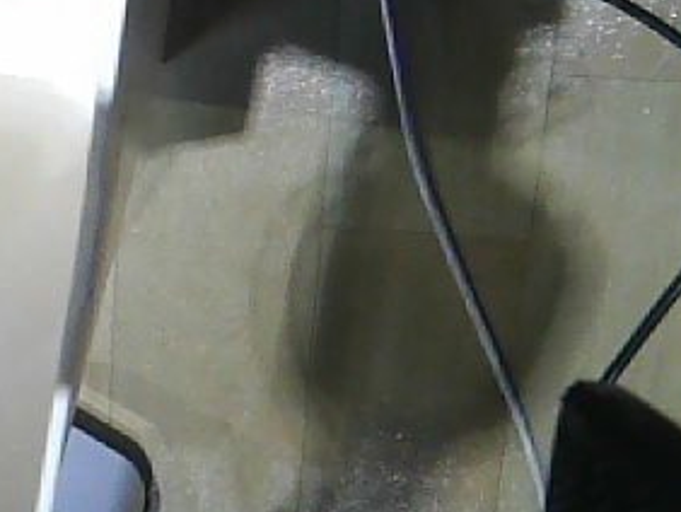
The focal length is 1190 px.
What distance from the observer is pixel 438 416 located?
30.65 inches

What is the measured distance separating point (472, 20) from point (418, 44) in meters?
0.034

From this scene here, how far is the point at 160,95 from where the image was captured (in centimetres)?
70.7

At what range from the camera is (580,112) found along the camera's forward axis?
0.716 meters

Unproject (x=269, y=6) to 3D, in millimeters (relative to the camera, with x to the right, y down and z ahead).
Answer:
(-41, -146, 690)

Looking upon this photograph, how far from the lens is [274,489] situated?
2.598 ft

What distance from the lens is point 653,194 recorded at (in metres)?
0.732

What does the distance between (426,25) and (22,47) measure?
24.2 cm

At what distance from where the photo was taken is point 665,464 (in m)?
0.112

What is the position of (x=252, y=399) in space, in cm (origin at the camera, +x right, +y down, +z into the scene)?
(-5.7, 9.2, 77.1)

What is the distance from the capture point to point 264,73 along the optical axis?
703 millimetres

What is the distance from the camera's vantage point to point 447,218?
2.407ft

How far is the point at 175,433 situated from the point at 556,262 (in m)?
0.262

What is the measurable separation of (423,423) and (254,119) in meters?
0.224

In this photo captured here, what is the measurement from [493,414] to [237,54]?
10.96 inches

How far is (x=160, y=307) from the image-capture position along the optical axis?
0.748 metres

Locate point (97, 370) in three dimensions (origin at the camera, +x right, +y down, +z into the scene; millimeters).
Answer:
(-156, 74, 765)

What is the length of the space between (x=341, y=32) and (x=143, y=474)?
314 millimetres
